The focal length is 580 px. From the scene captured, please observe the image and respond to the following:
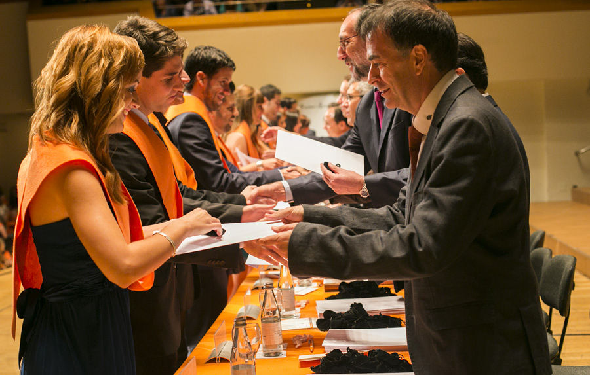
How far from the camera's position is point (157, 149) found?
7.38ft

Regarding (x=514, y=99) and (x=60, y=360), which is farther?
(x=514, y=99)

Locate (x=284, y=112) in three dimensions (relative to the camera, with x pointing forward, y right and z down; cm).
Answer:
(875, -15, -113)

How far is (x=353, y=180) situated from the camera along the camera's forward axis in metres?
2.71

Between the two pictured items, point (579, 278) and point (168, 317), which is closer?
point (168, 317)

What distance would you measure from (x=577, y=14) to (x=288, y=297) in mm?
9408

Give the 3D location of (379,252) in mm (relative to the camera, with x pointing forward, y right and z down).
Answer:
(1317, 192, 148)

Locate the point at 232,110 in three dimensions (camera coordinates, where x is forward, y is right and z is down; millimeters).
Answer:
(4695, -504, -623)

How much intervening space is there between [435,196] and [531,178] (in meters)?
11.0

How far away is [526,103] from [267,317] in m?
10.4

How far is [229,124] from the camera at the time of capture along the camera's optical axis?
15.5ft

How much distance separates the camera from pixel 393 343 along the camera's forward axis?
6.38ft

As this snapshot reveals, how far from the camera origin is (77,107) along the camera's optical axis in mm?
1557

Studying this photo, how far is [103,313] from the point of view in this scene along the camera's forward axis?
1.60 meters

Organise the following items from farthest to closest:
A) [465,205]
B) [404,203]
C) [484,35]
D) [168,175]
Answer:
[484,35] → [168,175] → [404,203] → [465,205]

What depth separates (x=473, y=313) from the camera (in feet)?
4.30

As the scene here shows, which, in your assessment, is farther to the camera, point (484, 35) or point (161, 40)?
point (484, 35)

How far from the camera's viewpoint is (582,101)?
11.1m

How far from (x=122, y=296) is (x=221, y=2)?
920 centimetres

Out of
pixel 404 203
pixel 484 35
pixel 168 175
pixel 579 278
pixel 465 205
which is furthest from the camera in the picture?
pixel 484 35

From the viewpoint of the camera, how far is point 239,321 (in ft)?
5.79

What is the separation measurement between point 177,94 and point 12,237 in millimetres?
6899

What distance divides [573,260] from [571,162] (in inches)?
364
